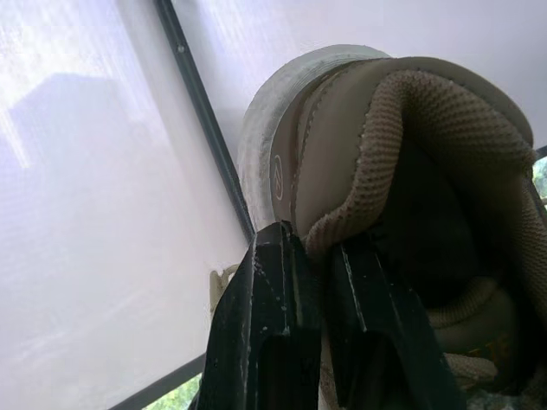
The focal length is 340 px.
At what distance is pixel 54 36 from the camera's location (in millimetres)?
453

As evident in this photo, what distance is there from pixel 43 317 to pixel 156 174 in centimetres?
27.3

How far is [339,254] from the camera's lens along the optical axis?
65 millimetres

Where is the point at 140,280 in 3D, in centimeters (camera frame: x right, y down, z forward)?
(-21.8, 12.4, 55.6)

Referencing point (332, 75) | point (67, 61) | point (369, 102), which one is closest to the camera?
point (369, 102)

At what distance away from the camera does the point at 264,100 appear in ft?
0.436

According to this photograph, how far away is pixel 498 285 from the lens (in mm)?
87

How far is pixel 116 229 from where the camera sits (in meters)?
0.532

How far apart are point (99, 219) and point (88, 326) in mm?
176

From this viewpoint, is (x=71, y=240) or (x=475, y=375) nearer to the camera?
(x=475, y=375)

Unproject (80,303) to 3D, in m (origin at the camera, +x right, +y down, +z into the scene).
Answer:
(-0.303, 0.154, 0.529)

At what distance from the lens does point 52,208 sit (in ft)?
1.605

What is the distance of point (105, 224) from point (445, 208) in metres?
0.530

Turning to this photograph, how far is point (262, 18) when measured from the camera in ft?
1.799

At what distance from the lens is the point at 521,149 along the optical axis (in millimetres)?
66

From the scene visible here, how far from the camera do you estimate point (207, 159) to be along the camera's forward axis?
56.8cm

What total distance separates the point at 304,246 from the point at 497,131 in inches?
1.73

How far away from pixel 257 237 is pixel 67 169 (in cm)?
51.2

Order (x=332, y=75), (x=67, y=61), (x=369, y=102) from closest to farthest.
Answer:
(x=369, y=102), (x=332, y=75), (x=67, y=61)

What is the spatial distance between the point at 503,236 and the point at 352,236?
0.045m

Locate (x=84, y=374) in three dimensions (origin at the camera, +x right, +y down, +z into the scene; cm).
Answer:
(-30.6, 27.4, 54.5)

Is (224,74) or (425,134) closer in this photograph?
(425,134)

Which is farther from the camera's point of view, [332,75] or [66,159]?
[66,159]
